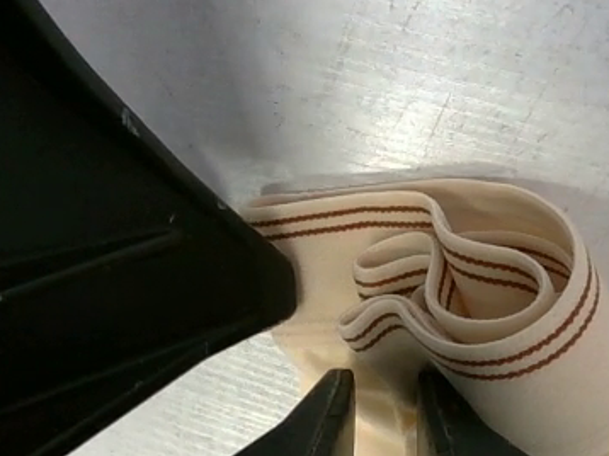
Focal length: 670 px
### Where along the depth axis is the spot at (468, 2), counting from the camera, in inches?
4.9 inches

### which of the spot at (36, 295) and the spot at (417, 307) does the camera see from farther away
the spot at (417, 307)

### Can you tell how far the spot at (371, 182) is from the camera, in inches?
5.7 inches

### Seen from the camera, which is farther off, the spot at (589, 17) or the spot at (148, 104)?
the spot at (148, 104)

